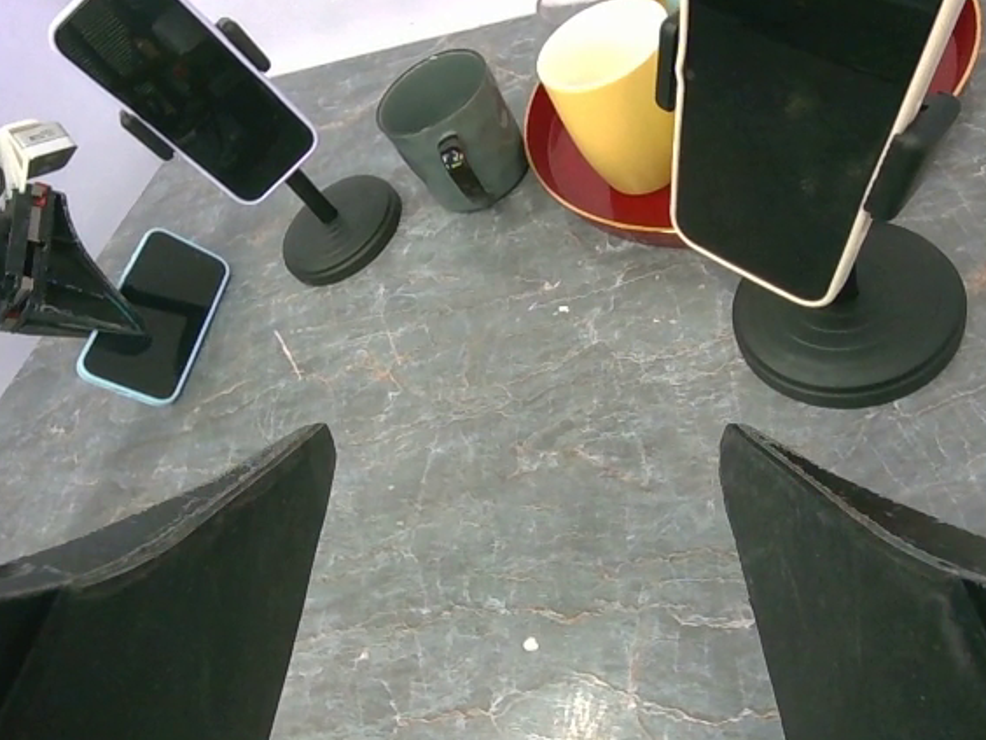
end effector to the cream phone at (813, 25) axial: 10.5 cm
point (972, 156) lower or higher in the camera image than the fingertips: higher
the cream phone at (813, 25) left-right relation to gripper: right
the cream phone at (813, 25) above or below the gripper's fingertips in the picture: above
